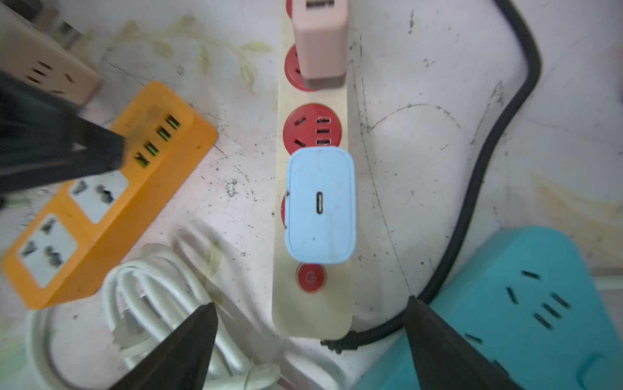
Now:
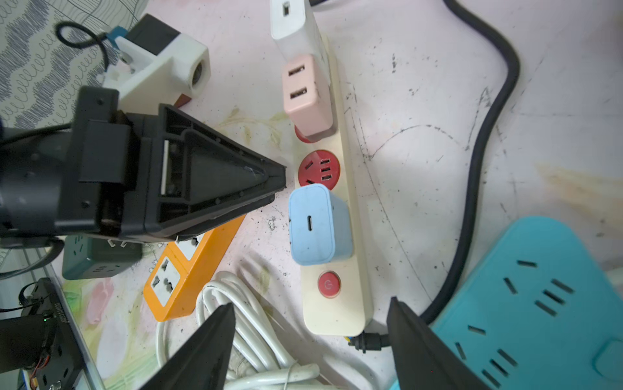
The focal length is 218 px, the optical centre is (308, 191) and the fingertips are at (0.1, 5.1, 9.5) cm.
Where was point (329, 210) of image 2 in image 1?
[352, 189]
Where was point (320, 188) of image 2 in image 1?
[341, 155]
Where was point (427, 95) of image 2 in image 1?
[442, 72]
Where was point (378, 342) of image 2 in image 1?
[355, 341]
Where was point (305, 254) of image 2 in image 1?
[308, 247]
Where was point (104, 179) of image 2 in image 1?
out of view
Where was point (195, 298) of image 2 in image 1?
[103, 276]
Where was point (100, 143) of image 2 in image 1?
out of view
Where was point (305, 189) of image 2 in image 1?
[316, 154]
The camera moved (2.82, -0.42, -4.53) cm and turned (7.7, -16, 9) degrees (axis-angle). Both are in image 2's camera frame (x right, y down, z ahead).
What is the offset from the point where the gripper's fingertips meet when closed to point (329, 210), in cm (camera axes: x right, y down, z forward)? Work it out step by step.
Match in image 1: (352, 189)
Lens distortion: small
Corrected for the turn = (352, 189) rotated by (-7.7, 16, -9) degrees = (423, 207)
Disparity in x = 423 - 329 = 94 px
Pixels from centre = 423 - 308 = 115 px
Depth = (focal length * move right - pixels from centre * move ahead) / disparity = (218 * 2.82 - 115 * (-4.53)) / 94 = (614.76 - (-520.95)) / 94 = 1135.71 / 94 = 12.1 cm
Right of the camera = (x - centre x) * depth / focal length = (329 - 308) * 12.1 / 218 = 1.2 cm
Down from the camera = (y - centre y) * depth / focal length = (210 - 191) * 12.1 / 218 = 1.1 cm
From the fingertips = (right, down, depth) - fingertips = (1.2, 1.1, 12.1) - (0.1, 5.1, 9.5) = (1.1, -4.0, 2.6) cm
Is that point where the fingertips would close? no
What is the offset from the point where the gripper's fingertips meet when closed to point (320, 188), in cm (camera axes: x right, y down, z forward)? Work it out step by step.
Match in image 1: (341, 155)
Lens distortion: small
Corrected for the turn = (341, 155) rotated by (-7.7, 16, -9) degrees = (402, 173)
Disparity in x = 402 - 320 = 82 px
Pixels from centre = 402 - 308 = 94 px
Depth = (focal length * move right - pixels from centre * move ahead) / disparity = (218 * 2.82 - 94 * (-4.53)) / 82 = (614.76 - (-425.82)) / 82 = 1040.58 / 82 = 12.7 cm
Right of the camera = (x - centre x) * depth / focal length = (320 - 308) * 12.7 / 218 = 0.7 cm
Down from the camera = (y - centre y) * depth / focal length = (188 - 191) * 12.7 / 218 = -0.2 cm
From the fingertips = (right, down, depth) - fingertips = (0.7, -0.2, 12.7) - (0.1, 5.1, 9.5) = (0.6, -5.3, 3.2) cm
Is that point where the fingertips would close? no
